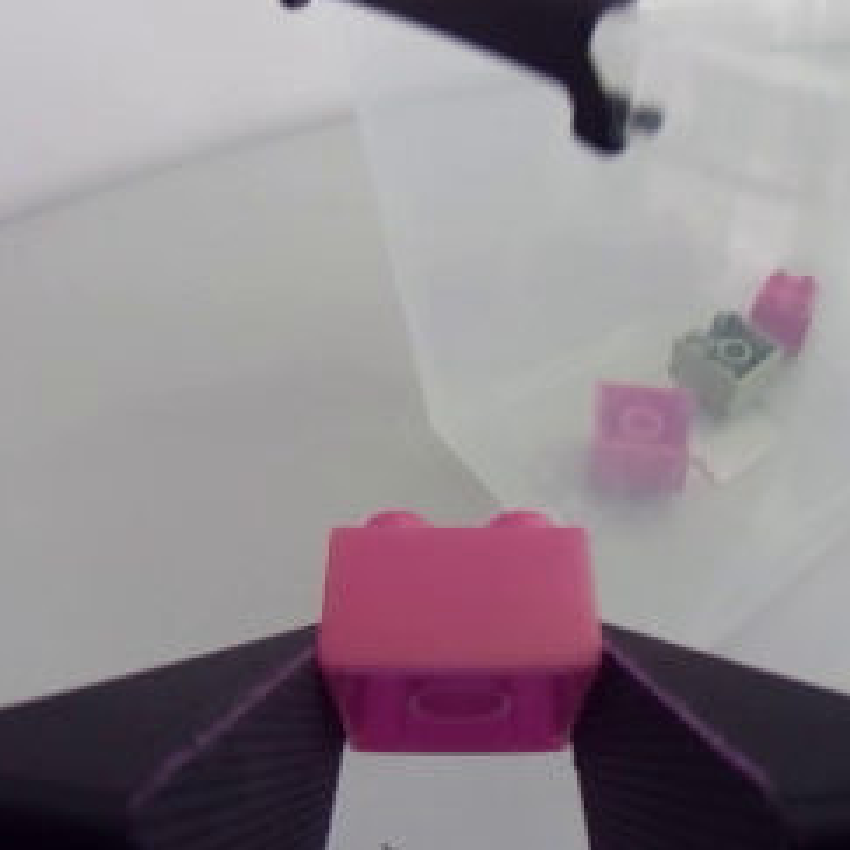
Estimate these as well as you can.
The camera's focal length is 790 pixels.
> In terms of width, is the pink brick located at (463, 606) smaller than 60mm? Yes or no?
yes
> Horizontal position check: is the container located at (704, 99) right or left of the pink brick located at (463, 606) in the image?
right
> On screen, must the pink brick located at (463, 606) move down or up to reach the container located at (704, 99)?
up
